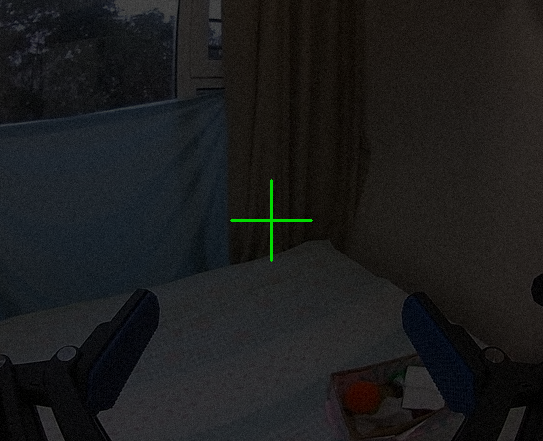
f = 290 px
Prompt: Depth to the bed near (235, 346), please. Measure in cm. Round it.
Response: 77 cm

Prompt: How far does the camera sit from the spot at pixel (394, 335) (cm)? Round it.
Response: 79 cm

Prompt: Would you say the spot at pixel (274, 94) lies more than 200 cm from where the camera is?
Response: no

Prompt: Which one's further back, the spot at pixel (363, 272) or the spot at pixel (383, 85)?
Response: the spot at pixel (363, 272)

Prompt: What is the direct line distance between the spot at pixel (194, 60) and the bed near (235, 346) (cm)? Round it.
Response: 88 cm

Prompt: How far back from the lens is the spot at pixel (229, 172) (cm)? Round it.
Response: 89 cm

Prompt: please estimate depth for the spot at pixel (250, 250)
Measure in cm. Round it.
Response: 106 cm

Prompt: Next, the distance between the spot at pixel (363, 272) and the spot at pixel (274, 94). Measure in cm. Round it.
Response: 73 cm

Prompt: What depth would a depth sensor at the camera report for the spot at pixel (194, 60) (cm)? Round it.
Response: 80 cm

